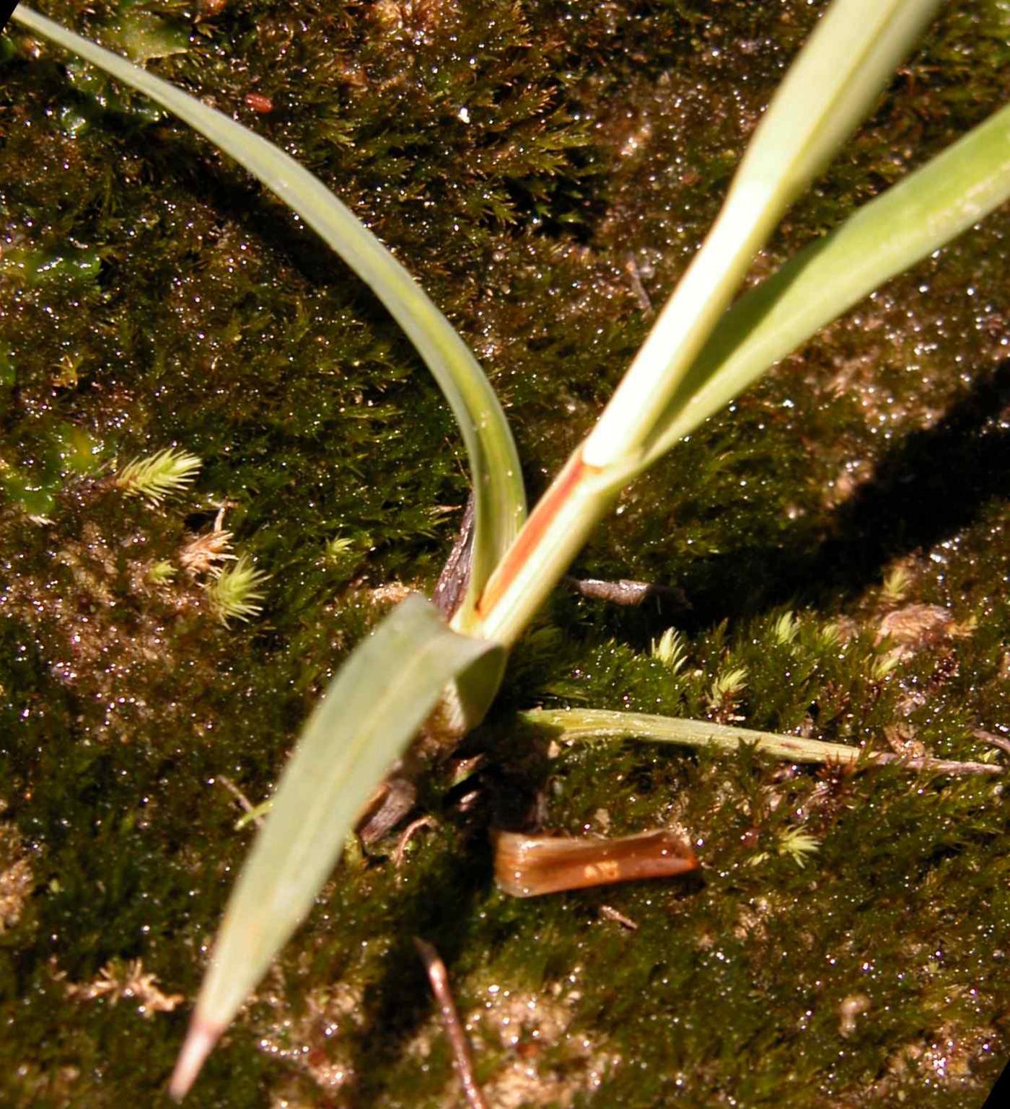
* **camera-to-brown papery sheath distance:** 0.14 m
* **camera-to-narrow grass leaf at column 327, row 800 distance:** 0.11 m
* **est. length of the brown papery sheath:** 0.02 m
